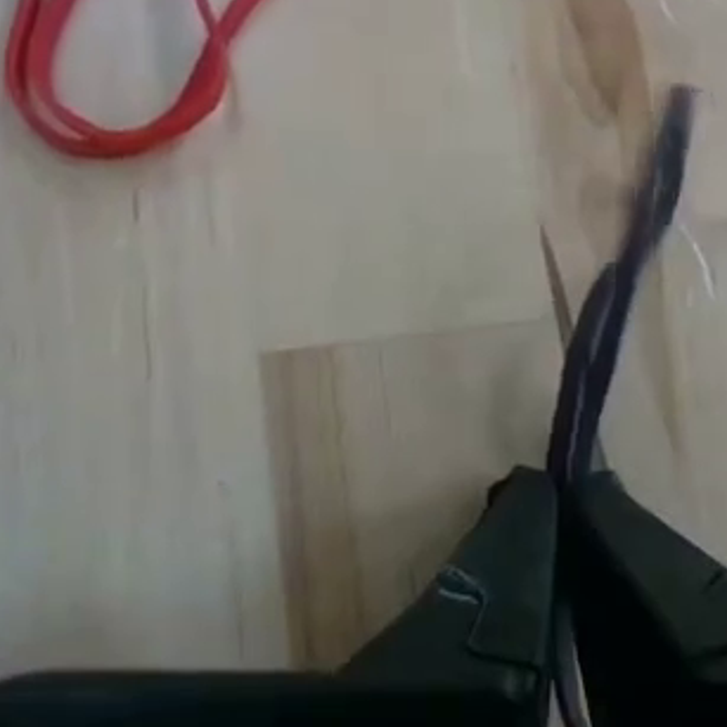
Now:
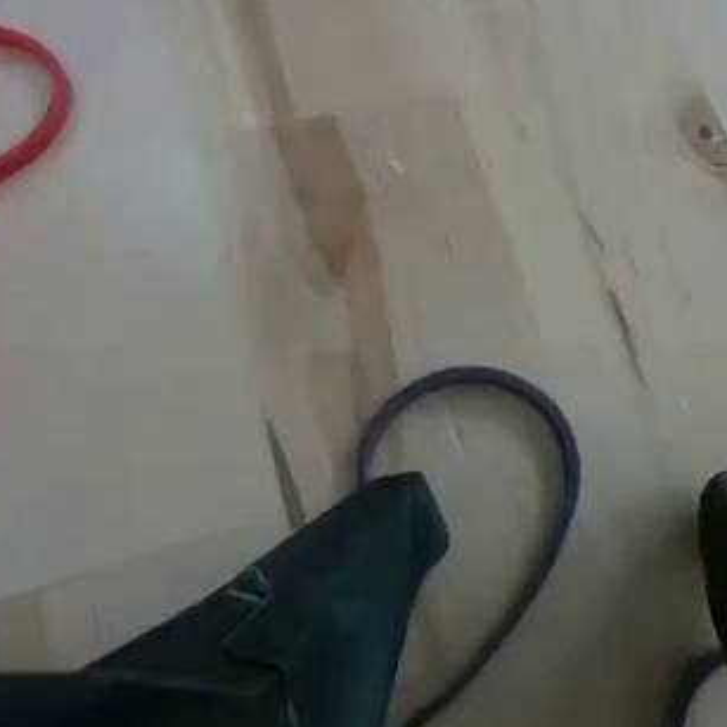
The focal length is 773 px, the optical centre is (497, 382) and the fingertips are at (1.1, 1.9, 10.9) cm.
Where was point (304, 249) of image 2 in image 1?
[582, 79]
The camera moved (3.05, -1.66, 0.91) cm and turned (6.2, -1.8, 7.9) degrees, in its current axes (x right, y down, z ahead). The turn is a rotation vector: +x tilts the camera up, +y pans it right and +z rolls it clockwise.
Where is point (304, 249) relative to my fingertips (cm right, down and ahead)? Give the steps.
Match in image 1: (582, 79)
Lens distortion: small
Without the rotation = (582, 79) rotated by (-6.2, 1.8, -7.9) degrees = (568, 161)
Disparity in x = 568 - 304 = 264 px
Pixels from centre = 568 - 497 = 71 px
Depth = (focal length × move right - pixels from centre × move ahead) / disparity = (773 × 3.05 - 71 × 0.91) / 264 = (2357.65 - 64.61) / 264 = 2293.04 / 264 = 8.7 cm
Right of the camera = (x - centre x) × depth / focal length = (304 - 497) × 8.7 / 773 = -2.2 cm
Down from the camera = (y - centre y) × depth / focal length = (249 - 382) × 8.7 / 773 = -1.5 cm
Offset = (right, down, depth) - fingertips = (-2.2, -1.5, 8.7) - (1.1, 1.9, 10.9) = (-3.3, -3.4, -2.2) cm
Is that point where the fingertips would close? no
